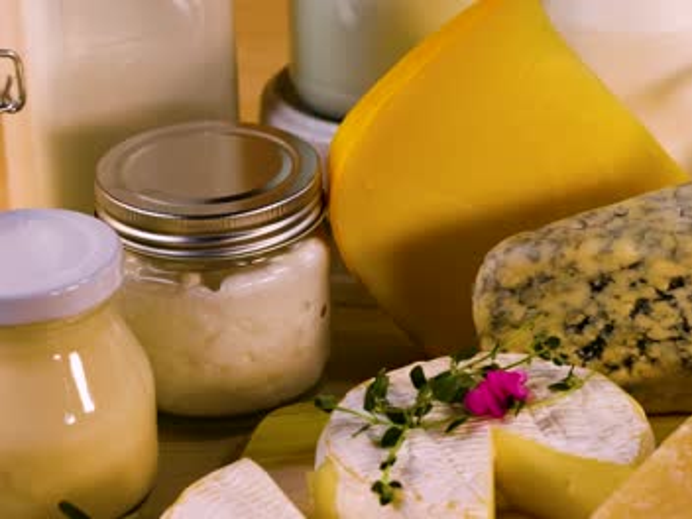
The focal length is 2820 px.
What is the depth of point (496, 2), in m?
0.915
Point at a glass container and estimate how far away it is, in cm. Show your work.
Pixel: (223, 264)
Edge pixels: (195, 122), (254, 409)
Apparent span = √((254 - 195)² + (409 - 122)²) = 293 px
Actual span ≈ 9.2 cm
Distance from the camera = focal length × actual span / apparent span = 2820 × 9.2 / 293 = 88.5 cm
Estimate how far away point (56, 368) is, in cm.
80.9
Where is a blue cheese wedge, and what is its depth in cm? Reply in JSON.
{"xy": [655, 291], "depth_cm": 87.9}
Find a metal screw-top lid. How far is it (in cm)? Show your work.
Pixel: (211, 191)
Edge pixels: (97, 193), (321, 187)
Apparent span = √((321 - 97)² + (193 - 187)²) = 224 px
Actual span ≈ 7.0 cm
Distance from the camera = focal length × actual span / apparent span = 2820 × 7.0 / 224 = 88.1 cm
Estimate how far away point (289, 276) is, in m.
0.886
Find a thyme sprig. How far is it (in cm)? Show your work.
Pixel: (429, 398)
Edge pixels: (354, 435), (559, 345)
Apparent span = √((559 - 354)² + (435 - 345)²) = 224 px
Actual span ≈ 6.6 cm
Distance from the camera = focal length × actual span / apparent span = 2820 × 6.6 / 224 = 83.1 cm
